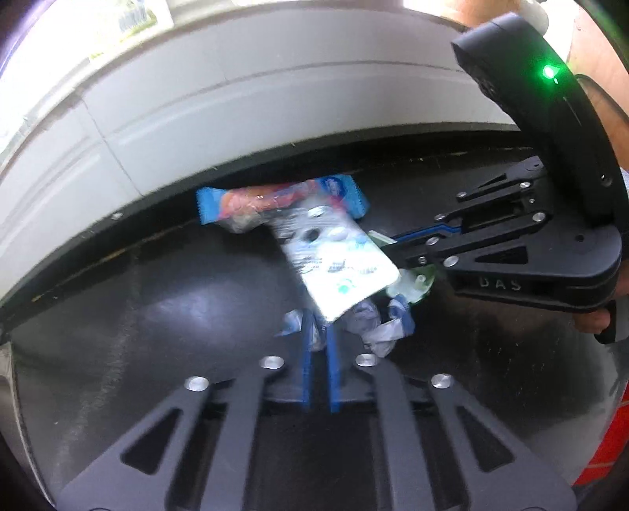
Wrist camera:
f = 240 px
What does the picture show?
A wrist-view of a black gripper reaching toward a small pile of crumpled wrappers on a dark surface, with another black gripper device held at the right.
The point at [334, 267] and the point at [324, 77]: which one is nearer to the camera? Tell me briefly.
It's the point at [334, 267].
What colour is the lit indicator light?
Green
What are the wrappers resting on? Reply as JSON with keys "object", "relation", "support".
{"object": "wrappers", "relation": "on", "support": "dark surface"}
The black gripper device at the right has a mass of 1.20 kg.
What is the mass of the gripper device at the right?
1.20 kg
